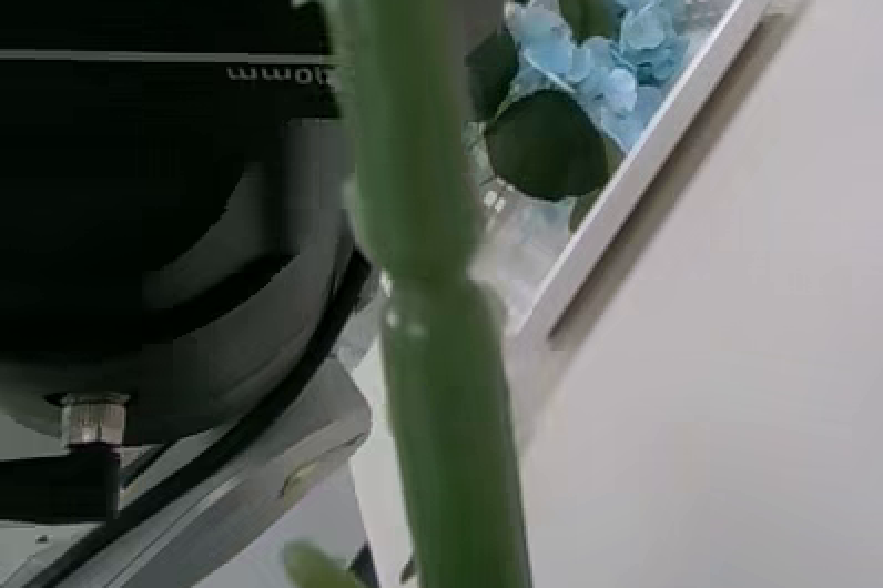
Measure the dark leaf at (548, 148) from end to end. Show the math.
True size ≈ 8.4 cm
Endpoints: (495, 172), (592, 129)
Size in pixels = √((592 - 495)² + (172 - 129)²) = 106 px
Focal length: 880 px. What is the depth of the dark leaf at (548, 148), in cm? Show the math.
Distance = focal length × true size / size in pixels = 880 × 8.4 / 106 = 69.7 cm
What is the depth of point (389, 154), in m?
0.059
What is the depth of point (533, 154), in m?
0.684
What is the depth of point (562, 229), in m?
0.734
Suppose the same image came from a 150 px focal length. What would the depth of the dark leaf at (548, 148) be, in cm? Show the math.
Distance = focal length × true size / size in pixels = 150 × 8.4 / 106 = 11.9 cm
